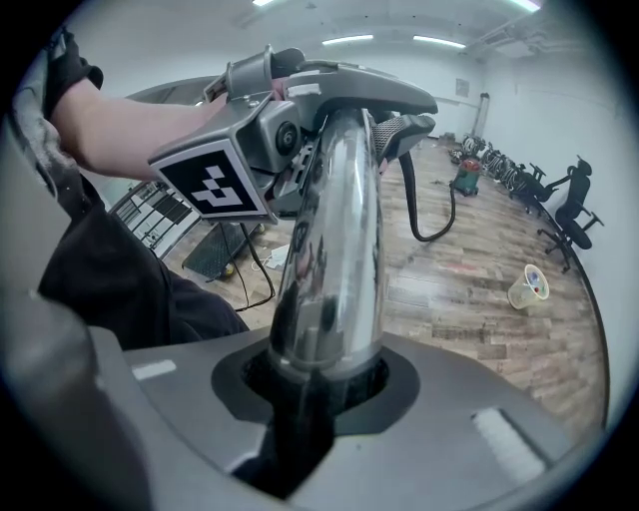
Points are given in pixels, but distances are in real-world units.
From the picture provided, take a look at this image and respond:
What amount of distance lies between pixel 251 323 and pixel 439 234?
166.3 cm

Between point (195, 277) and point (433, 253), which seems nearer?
point (433, 253)

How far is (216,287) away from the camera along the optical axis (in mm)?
1141

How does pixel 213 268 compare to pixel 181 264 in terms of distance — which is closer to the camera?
pixel 213 268

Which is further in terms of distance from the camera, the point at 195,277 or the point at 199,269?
the point at 195,277

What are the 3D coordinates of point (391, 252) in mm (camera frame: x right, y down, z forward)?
(565, 4, 1108)

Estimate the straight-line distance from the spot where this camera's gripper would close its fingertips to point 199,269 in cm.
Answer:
139.9

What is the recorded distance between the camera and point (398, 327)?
29.76 inches

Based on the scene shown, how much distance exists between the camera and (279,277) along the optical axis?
1118 millimetres

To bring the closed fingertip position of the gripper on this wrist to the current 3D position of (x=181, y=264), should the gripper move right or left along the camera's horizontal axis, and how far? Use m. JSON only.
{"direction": "left", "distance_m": 1.601}

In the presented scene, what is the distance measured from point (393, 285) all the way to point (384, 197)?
3.671 ft

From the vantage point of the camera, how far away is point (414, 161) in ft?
7.605

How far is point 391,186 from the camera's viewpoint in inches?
68.93

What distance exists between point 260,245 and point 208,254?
0.482m

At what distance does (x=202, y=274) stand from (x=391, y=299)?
141.3 cm

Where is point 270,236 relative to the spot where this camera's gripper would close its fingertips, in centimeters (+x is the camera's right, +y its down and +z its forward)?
(-47.1, -20.5, 133.1)

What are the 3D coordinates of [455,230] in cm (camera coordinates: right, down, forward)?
(128.3, -20.2, 113.1)

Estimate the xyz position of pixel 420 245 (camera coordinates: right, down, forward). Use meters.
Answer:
(0.830, -0.053, 1.101)

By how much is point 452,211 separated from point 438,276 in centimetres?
91.0

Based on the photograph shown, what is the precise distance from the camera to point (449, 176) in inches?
72.18

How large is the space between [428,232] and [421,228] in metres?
0.074

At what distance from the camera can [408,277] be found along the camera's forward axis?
94.3cm

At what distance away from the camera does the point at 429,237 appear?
1.112 metres

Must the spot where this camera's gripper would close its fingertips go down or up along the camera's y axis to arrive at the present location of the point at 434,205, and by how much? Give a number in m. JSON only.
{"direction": "up", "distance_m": 0.569}

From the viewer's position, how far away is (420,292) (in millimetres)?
859
